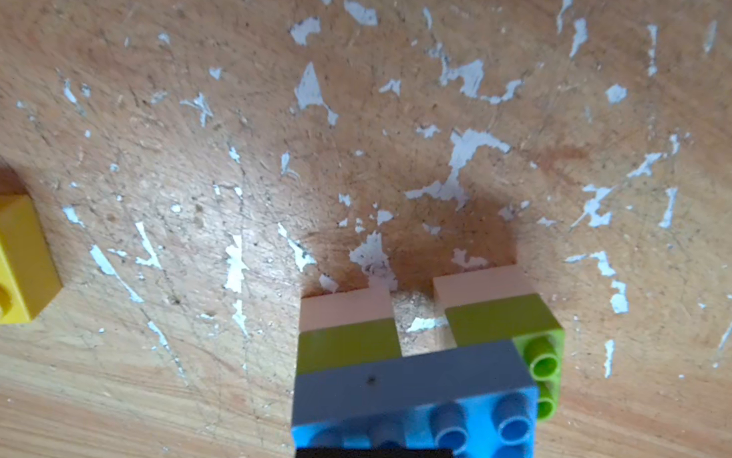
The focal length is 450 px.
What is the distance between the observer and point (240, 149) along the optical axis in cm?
14.0

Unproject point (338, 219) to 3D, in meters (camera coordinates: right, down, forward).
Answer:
(-0.009, -0.002, 0.151)

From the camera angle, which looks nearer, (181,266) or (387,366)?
(387,366)

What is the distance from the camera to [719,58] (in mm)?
142

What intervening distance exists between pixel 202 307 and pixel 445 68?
10.9 cm

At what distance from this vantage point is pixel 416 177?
0.484ft

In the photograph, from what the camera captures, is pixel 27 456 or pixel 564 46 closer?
pixel 564 46

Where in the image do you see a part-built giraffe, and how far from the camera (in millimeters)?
[413, 392], 113 millimeters

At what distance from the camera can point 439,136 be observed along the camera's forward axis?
143mm

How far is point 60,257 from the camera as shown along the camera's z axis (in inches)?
5.85

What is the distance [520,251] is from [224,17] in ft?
0.381

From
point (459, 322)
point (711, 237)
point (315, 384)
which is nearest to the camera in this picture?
point (315, 384)

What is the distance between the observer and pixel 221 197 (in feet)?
0.475

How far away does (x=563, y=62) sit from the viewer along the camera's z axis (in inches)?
5.45

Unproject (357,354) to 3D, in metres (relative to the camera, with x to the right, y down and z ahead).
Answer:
(-0.002, 0.035, 0.129)

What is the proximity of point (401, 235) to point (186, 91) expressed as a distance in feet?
0.253

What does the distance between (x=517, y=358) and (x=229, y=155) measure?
100 millimetres

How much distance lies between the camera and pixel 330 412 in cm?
11.1
